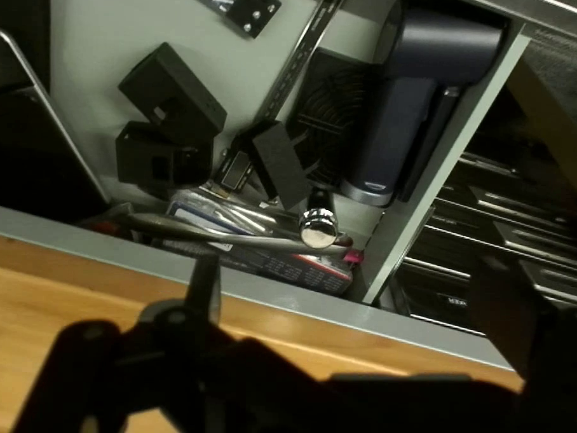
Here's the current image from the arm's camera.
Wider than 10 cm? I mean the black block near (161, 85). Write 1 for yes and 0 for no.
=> 0
